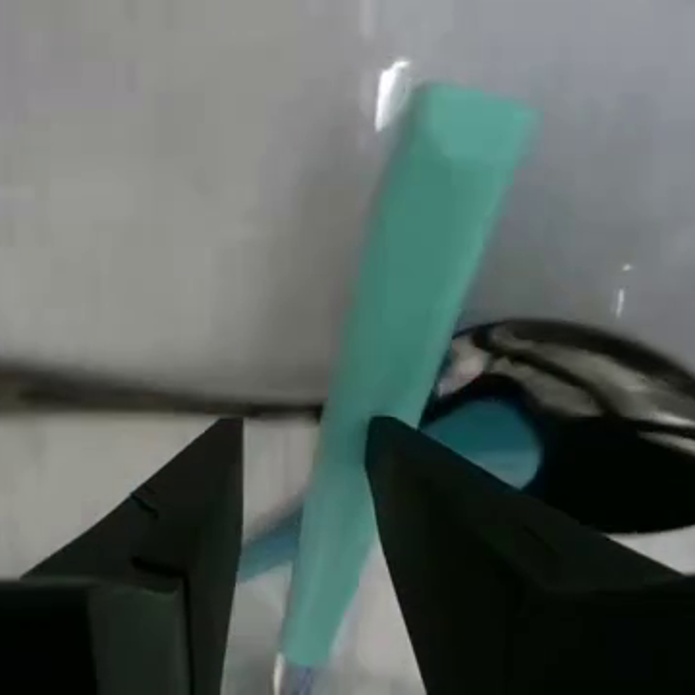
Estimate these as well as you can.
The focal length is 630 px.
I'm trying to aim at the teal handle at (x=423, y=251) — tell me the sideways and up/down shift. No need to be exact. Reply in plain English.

0.01 m to the right and 0.03 m up in the tool frame.

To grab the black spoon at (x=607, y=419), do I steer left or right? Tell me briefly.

My answer: right.

